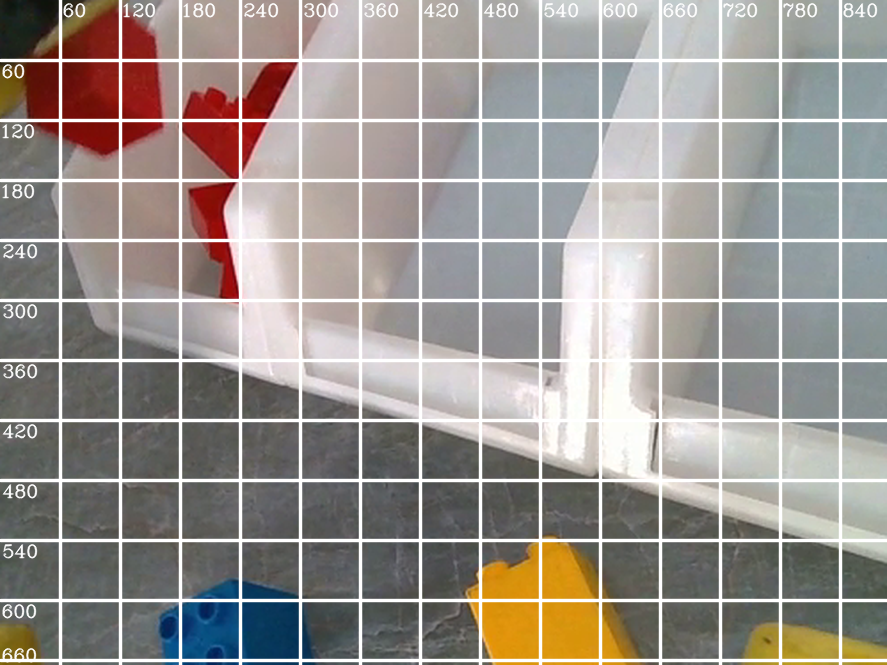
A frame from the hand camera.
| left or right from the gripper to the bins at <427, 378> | Right |
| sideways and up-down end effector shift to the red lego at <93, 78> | 7.5 cm to the left and 6.9 cm up |
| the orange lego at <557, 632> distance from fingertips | 9.7 cm |
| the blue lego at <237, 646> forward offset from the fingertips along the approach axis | 8.8 cm |
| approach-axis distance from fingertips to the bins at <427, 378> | 12.7 cm |
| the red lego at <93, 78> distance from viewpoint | 17.5 cm |
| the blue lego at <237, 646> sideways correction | 4.7 cm to the left |
